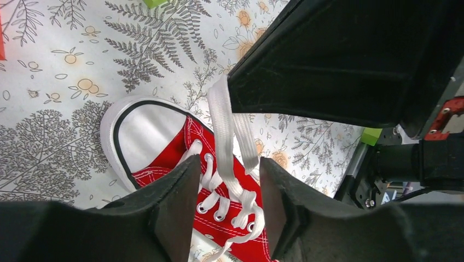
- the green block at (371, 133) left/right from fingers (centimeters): right by 24
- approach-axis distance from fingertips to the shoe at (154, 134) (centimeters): 4
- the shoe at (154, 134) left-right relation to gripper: left
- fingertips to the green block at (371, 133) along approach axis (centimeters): 18
